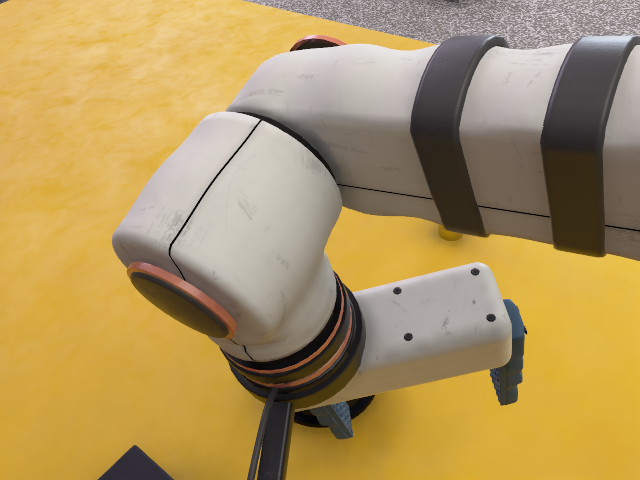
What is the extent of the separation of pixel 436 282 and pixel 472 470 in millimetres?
180

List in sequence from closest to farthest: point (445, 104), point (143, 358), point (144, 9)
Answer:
point (445, 104), point (143, 358), point (144, 9)

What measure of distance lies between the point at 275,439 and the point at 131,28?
3.138 feet

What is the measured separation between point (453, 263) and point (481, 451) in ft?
0.601

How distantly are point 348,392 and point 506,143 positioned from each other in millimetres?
172

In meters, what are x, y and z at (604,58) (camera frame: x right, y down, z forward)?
(0.076, -0.048, 0.154)

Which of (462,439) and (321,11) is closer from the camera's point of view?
(462,439)

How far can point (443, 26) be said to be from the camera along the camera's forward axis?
1.046 m

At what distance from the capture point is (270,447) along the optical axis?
0.258 metres

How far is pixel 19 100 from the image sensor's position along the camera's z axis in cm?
87.1

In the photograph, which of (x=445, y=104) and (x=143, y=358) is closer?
(x=445, y=104)

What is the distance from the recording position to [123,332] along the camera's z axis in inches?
20.35

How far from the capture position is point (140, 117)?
2.611 ft

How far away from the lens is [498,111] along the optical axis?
16.4 centimetres

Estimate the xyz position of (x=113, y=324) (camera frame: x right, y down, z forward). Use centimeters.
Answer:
(-18.7, 7.7, 52.5)

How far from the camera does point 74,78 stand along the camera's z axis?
907 millimetres

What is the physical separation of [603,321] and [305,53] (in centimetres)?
37.3

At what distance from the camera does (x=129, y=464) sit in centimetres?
37.0

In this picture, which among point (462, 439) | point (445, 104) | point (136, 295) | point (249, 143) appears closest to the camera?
point (445, 104)

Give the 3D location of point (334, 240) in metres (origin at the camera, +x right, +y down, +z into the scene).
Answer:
(0.014, 0.001, 0.576)

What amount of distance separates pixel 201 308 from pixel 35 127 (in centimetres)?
73.5

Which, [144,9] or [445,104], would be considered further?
[144,9]

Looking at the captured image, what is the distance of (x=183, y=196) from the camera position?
187mm
